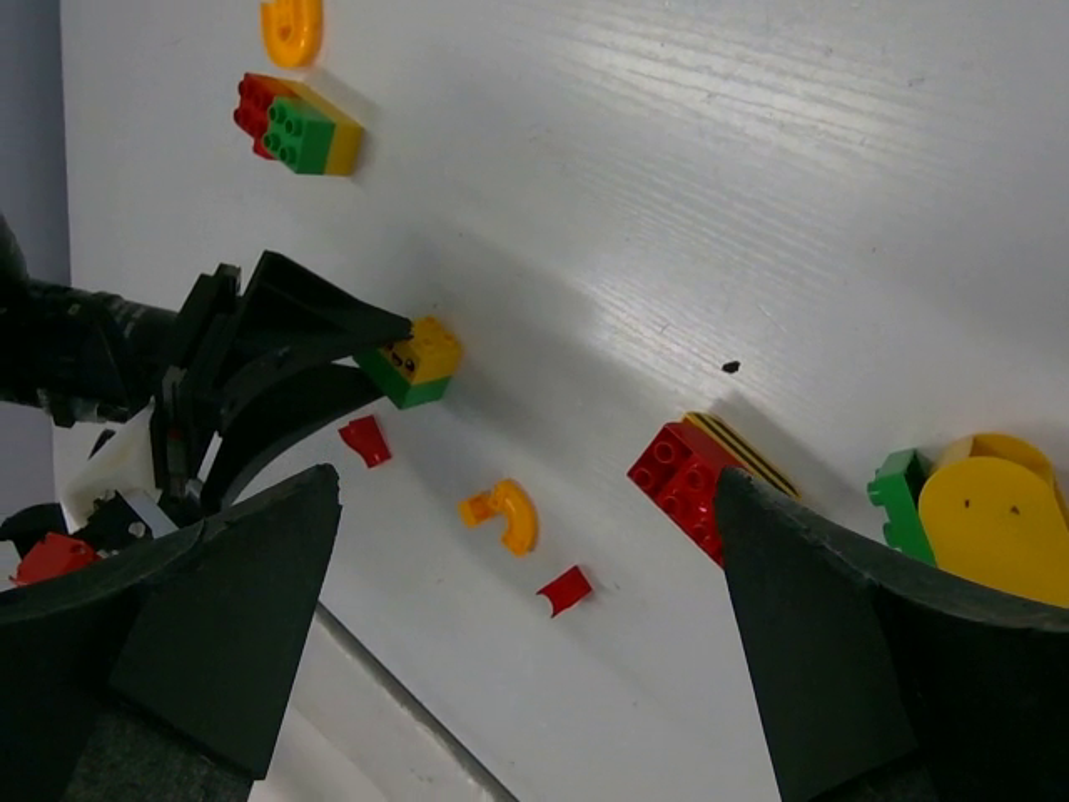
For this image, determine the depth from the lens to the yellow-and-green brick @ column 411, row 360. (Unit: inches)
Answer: 14.0 inches
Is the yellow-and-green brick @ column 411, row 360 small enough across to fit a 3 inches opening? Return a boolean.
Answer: true
